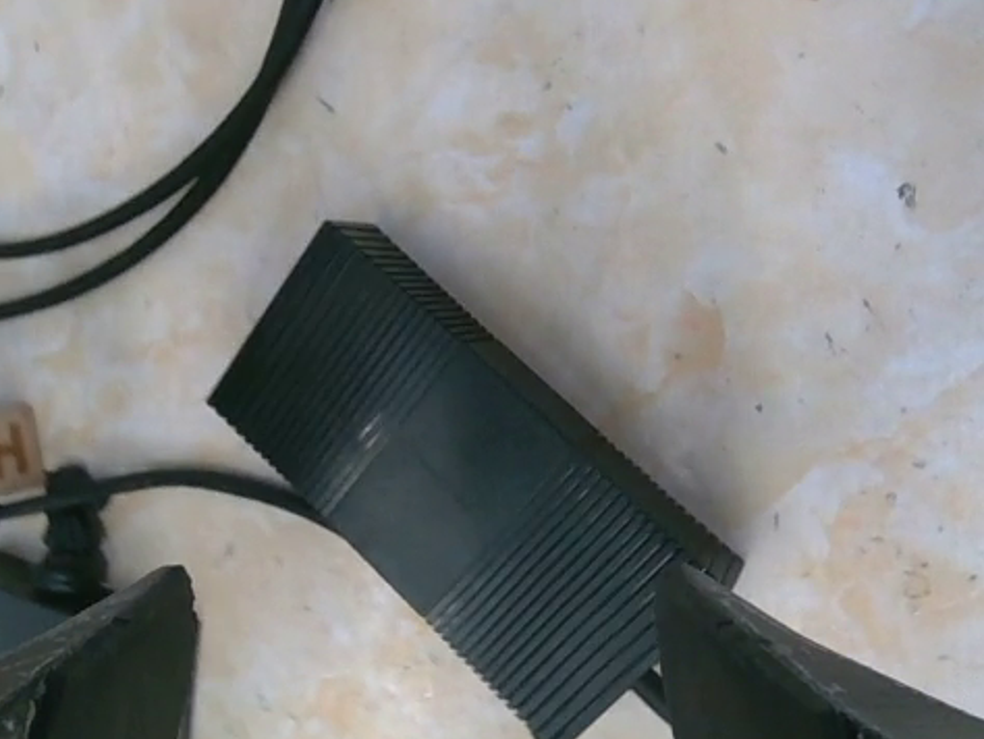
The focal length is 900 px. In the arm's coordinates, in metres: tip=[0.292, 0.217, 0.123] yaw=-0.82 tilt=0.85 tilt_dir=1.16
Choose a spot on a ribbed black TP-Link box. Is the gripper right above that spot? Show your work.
Ribbed black TP-Link box: at (470, 482)
Where the gripper would land: (567, 506)
Gap right in the image ≈ -0.026 m
Gap up in the image ≈ 0.005 m
Image right, in the arm's axes = (cos(yaw), sin(yaw)) = (cos(-0.82), sin(-0.82)) = (0.682, -0.731)
Image up, in the arm's axes = (-sin(yaw), cos(yaw)) = (0.731, 0.682)
Move = gap right * image right + gap up * image up = -0.026 * (0.682, -0.731) + 0.005 * (0.731, 0.682) = (-0.014, 0.022) m
Target = tip + move = (0.292, 0.217) + (-0.014, 0.022) = (0.278, 0.239) m
Length of the move = sqrt((-0.014)^2 + 0.022^2) = 0.026 m
Lined up (within 0.02 m)? 0.026 >= 0.02, so no
